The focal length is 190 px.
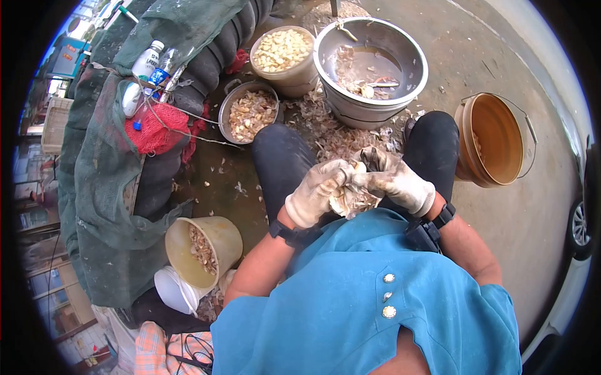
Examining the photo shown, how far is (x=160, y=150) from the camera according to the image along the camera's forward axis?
418 mm

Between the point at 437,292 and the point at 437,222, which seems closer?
the point at 437,292

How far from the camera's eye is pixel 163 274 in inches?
26.44

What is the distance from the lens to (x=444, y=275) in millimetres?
184

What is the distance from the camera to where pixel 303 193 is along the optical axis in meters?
0.30

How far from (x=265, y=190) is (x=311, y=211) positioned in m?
0.16

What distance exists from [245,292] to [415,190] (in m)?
0.32

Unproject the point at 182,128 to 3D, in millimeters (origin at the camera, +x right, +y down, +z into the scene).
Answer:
(-325, -165, 404)

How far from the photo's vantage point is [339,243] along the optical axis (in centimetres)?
32.9

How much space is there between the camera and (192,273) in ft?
2.45

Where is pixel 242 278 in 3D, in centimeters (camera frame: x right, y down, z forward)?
(-11.3, 15.3, 30.1)

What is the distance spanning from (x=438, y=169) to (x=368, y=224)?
18.8 centimetres

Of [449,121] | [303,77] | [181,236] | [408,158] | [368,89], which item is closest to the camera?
[449,121]

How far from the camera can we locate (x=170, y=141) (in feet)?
1.37

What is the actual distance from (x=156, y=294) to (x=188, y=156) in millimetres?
773

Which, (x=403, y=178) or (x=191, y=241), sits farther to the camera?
(x=191, y=241)

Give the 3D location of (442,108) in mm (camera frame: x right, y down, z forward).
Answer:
(663, -406, 702)

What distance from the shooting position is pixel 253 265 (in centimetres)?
30.6

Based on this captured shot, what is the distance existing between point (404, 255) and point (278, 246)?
0.20 m

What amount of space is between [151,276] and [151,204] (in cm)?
37.6

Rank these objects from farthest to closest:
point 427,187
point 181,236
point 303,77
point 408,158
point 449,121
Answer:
point 181,236
point 303,77
point 408,158
point 449,121
point 427,187

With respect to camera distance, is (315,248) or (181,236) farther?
(181,236)

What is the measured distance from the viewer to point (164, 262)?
2.178 ft
